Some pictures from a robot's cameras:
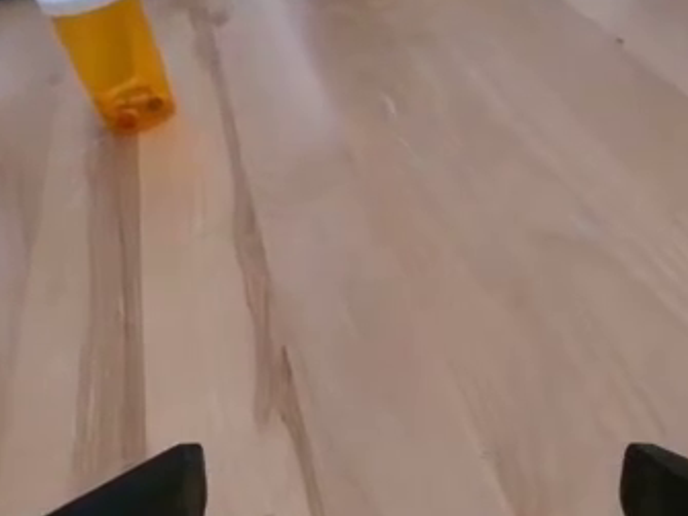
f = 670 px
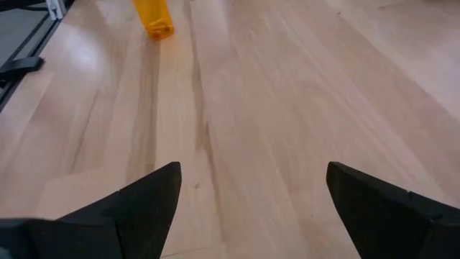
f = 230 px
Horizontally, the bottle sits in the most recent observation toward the left.
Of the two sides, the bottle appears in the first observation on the left.
